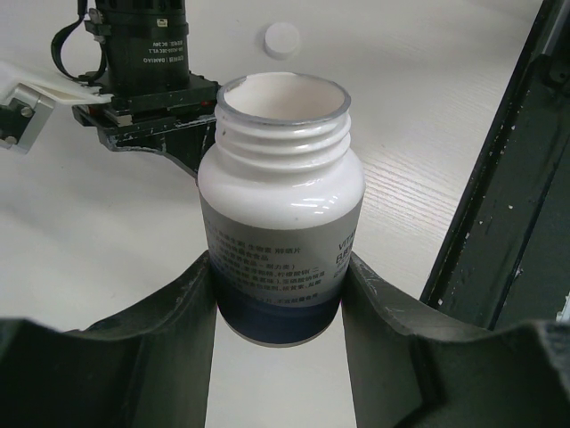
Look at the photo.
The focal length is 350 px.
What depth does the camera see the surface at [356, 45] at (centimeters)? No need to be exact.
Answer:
40 cm
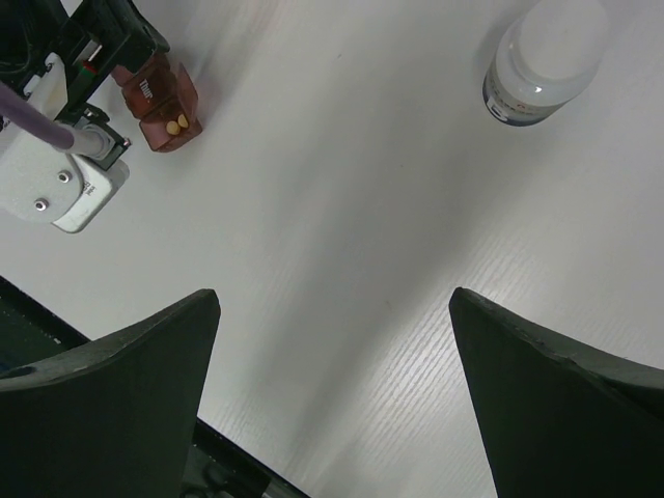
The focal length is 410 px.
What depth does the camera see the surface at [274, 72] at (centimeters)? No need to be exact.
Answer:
30 cm
